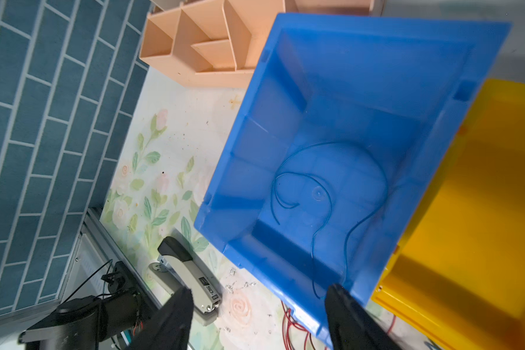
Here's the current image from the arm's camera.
Relative to the stapler, the blue bin at pixel 369,87 in camera depth is closer.
If the yellow plastic bin at pixel 455,284 were picked up and set down at the stapler, it would have traveled across the image to the left.
direction to move the blue bin at pixel 369,87 to reach the yellow plastic bin at pixel 455,284, left or right: right
In distance from the camera, the yellow plastic bin at pixel 455,284 compared with the stapler is closer.
Along the image's vertical axis, the blue bin at pixel 369,87 is displaced from the yellow plastic bin at pixel 455,284 in this direction: up.
